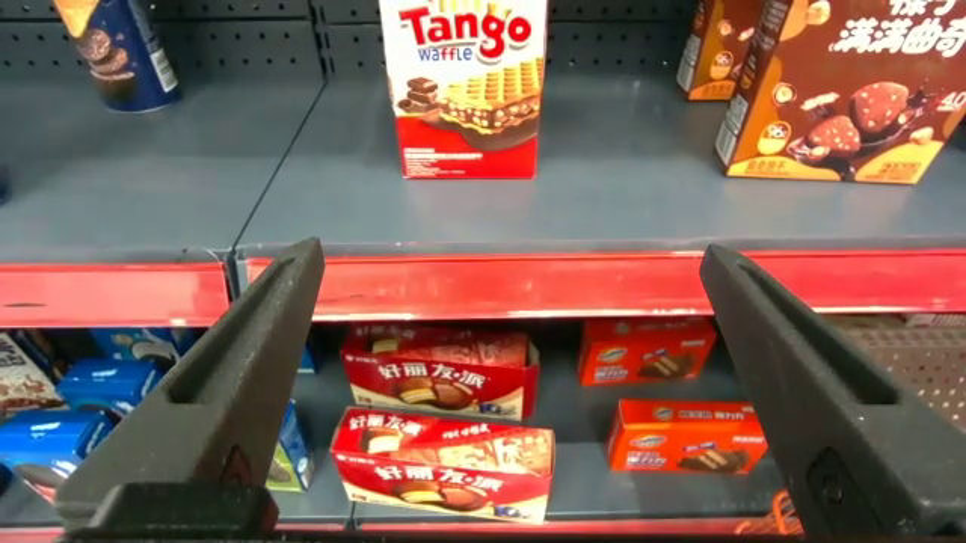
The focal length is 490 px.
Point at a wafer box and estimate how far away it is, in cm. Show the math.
Position in the image: (464, 44)
Endpoints: (390, 89), (542, 89)
Size in the image = 542 − 390 = 152 px
Physical size ≈ 10.9 cm
Depth = focal length × physical size ÷ size in the image = 490 × 10.9 ÷ 152 = 35.1 cm
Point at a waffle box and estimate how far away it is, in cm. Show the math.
Position in the image: (424, 462)
Endpoints: (333, 451), (552, 478)
Size in the image = √((552 − 333)² + (478 − 451)²) = 221 px
Physical size ≈ 24.0 cm
Depth = focal length × physical size ÷ size in the image = 490 × 24.0 ÷ 221 = 53.2 cm
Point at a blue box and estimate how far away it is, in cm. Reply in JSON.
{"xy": [106, 385], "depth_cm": 58.0}
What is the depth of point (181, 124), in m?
0.46
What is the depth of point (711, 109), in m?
0.47
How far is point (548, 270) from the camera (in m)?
0.33
